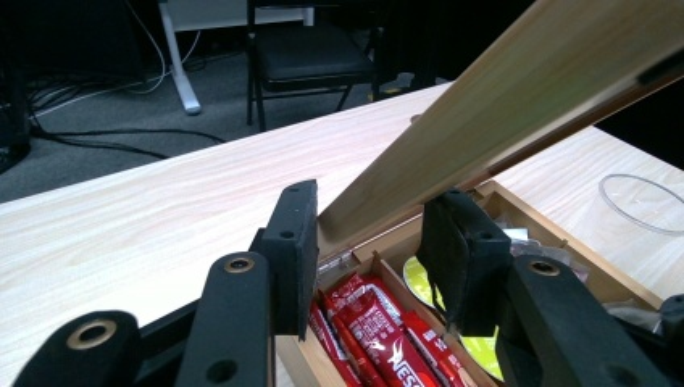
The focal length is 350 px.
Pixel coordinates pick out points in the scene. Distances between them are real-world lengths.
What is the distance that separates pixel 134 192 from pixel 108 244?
0.232 ft

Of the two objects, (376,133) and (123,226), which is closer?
(123,226)

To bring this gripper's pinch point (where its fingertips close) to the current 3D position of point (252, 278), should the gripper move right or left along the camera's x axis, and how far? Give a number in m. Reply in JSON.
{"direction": "left", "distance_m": 0.026}

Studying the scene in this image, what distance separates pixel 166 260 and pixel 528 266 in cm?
32.0

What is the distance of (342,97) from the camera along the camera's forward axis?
5.622ft

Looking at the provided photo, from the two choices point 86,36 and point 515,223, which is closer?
point 515,223

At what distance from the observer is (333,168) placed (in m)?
0.435

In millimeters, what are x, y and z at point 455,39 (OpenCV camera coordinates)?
(516, -702, 1585)

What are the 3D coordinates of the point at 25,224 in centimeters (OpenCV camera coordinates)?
(-30.5, 3.0, 33.4)

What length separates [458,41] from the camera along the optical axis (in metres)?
1.569

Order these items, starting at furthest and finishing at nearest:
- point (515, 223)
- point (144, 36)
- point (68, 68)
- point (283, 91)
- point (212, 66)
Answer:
point (212, 66) → point (144, 36) → point (68, 68) → point (283, 91) → point (515, 223)

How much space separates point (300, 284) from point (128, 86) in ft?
6.910

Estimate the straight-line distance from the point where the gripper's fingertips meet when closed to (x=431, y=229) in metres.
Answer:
0.023

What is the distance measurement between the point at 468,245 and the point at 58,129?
1.889 meters

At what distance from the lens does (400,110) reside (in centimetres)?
55.7

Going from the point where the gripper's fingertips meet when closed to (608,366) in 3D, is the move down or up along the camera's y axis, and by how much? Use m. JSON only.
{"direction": "down", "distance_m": 0.016}

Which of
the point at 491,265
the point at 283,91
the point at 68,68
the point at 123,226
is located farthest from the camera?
the point at 68,68

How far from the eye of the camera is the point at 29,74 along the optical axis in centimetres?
171.1

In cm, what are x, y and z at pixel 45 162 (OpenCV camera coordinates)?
(-113.1, -12.1, 132.6)

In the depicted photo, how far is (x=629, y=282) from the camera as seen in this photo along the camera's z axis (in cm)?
25.0

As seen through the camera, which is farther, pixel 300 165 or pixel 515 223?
pixel 300 165

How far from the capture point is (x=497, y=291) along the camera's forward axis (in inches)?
2.99

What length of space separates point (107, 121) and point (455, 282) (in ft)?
6.091

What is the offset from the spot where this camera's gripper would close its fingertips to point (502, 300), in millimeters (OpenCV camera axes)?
(25, 15, -39)

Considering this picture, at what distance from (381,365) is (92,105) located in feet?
6.371

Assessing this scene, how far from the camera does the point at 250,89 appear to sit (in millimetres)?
1237

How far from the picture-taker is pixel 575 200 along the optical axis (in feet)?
1.405
